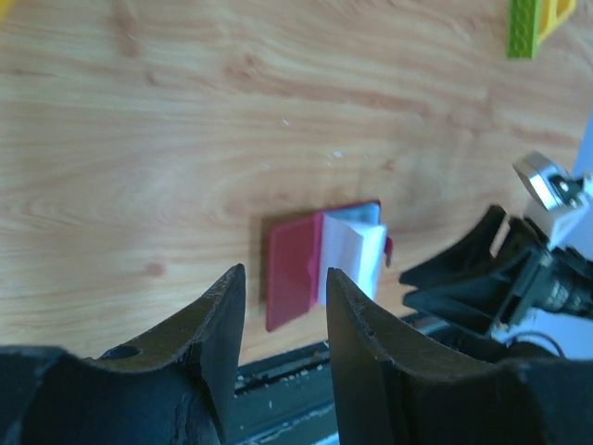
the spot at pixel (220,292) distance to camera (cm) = 11.1
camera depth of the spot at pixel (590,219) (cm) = 75.6
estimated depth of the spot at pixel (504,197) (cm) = 61.4
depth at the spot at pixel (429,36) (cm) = 41.4
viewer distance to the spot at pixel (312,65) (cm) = 34.2
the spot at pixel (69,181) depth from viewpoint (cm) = 25.7
